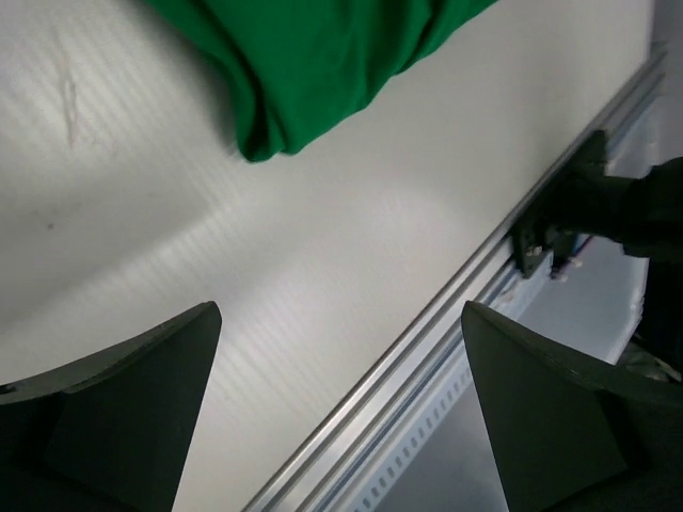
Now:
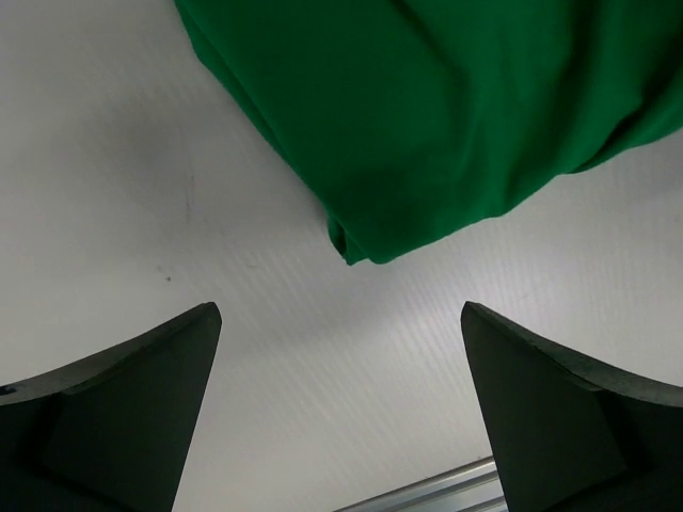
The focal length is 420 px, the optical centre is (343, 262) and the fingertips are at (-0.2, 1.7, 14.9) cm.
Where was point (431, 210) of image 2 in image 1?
[326, 97]
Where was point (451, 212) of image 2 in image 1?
[341, 98]
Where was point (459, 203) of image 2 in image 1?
[346, 88]
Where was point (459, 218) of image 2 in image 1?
[348, 103]
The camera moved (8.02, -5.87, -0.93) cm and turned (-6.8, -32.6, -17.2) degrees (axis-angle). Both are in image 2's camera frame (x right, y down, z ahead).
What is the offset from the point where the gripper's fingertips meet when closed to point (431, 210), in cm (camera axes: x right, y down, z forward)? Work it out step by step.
In image 1: (326, 97)
Lens distortion: small
Without the rotation = (326, 97) rotated by (6.8, 32.6, 17.2) degrees = (671, 40)
Parallax in x = 671 - 431 = 240 px
Pixels from centre = 671 - 343 = 328 px
Depth = (focal length * move right - pixels from centre * move ahead) / parallax = (420 * 8.02 - 328 * (-0.93)) / 240 = (3368.4 - (-305.04)) / 240 = 3673.44 / 240 = 15.3 cm
Right of the camera = (x - centre x) * depth / focal length = (431 - 343) * 15.3 / 420 = 3.2 cm
Down from the camera = (y - centre y) * depth / focal length = (210 - 262) * 15.3 / 420 = -1.9 cm
From the fingertips = (right, down, depth) - fingertips = (3.2, -1.9, 15.3) - (-0.2, 1.7, 14.9) = (3.4, -3.6, 0.4) cm
Between the fingers? no
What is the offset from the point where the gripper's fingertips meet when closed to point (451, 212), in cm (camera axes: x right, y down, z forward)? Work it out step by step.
In image 1: (341, 98)
Lens distortion: small
Without the rotation = (341, 98) rotated by (6.8, 32.6, 17.2) degrees = (694, 42)
Parallax in x = 694 - 451 = 243 px
Pixels from centre = 694 - 343 = 351 px
Depth = (focal length * move right - pixels from centre * move ahead) / parallax = (420 * 8.02 - 351 * (-0.93)) / 243 = (3368.4 - (-326.43)) / 243 = 3694.83 / 243 = 15.2 cm
Right of the camera = (x - centre x) * depth / focal length = (451 - 343) * 15.2 / 420 = 3.9 cm
Down from the camera = (y - centre y) * depth / focal length = (212 - 262) * 15.2 / 420 = -1.8 cm
From the fingertips = (right, down, depth) - fingertips = (3.9, -1.8, 15.2) - (-0.2, 1.7, 14.9) = (4.1, -3.5, 0.3) cm
Between the fingers? no
